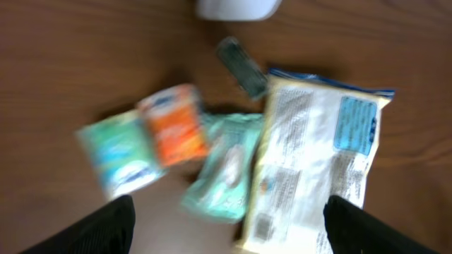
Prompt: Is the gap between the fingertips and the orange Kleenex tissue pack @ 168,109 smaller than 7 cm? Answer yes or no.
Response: no

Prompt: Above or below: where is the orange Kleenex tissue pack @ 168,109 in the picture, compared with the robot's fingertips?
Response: above

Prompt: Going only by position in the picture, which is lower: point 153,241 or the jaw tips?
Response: point 153,241

